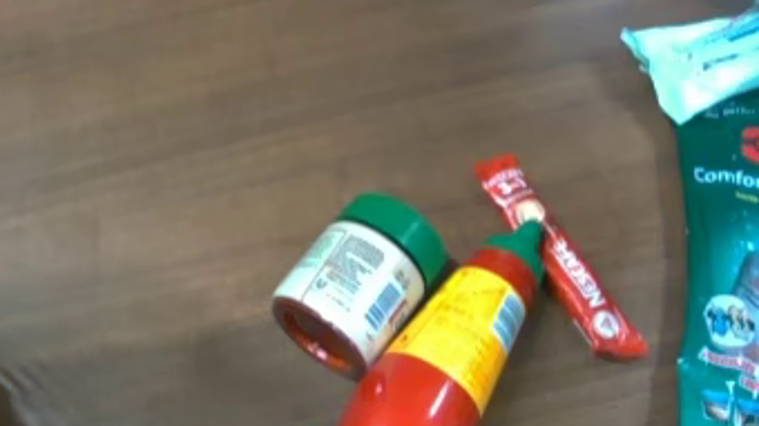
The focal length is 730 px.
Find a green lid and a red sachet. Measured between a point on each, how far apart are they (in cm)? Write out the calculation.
Green lid: pixel (378, 210), depth ≈ 39.6 cm
Red sachet: pixel (617, 342), depth ≈ 40.0 cm
Difference across the image ≈ 15.2 cm
Depth difference = 40.0 - 39.6 = 0.4 cm
Straight-line distance = sqrt(difference across the image^2 + depth difference^2) = sqrt(15.2^2 + 0.4^2) = 15.2 cm
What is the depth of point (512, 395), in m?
0.403
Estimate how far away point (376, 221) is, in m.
0.391
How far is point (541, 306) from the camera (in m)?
0.430
